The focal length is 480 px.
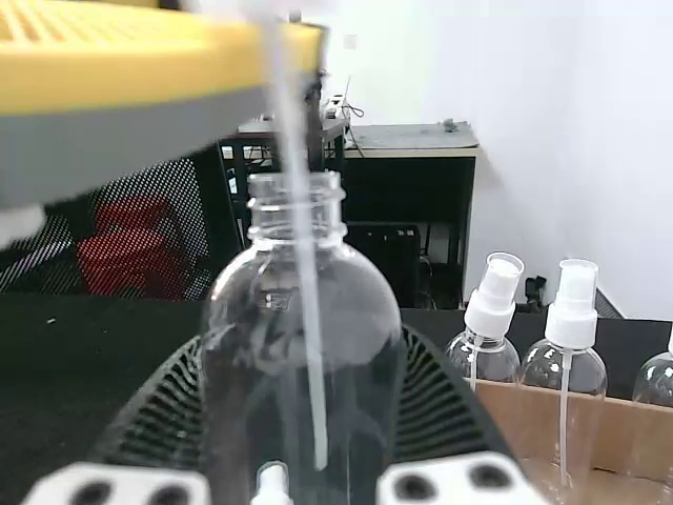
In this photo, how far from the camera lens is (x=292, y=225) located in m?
0.107

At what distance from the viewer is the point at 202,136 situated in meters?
0.094

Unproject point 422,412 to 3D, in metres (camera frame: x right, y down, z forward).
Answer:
(0.018, 0.033, 0.096)

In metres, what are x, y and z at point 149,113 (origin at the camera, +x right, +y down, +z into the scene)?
(-0.031, -0.023, 0.083)

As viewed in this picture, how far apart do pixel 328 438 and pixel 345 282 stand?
34mm

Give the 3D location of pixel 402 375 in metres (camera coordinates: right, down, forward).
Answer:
(0.016, 0.029, 0.107)

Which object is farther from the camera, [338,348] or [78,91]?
[338,348]

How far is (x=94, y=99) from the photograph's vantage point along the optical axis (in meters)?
0.076

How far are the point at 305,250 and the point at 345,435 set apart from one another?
4.2cm

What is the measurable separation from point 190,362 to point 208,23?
7.3 centimetres

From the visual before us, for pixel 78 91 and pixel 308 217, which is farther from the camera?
pixel 308 217

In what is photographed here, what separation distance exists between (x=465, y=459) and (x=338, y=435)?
33 millimetres

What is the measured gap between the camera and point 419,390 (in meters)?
0.102

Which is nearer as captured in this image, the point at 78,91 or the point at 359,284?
the point at 78,91

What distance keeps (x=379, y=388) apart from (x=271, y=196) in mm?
49

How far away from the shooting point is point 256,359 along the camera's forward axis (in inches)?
4.11

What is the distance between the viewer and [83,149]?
77 millimetres

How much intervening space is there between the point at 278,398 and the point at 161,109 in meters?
0.063

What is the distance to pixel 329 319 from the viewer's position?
0.343ft

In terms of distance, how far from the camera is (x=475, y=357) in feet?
0.989

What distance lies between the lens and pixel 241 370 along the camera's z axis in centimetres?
10.5
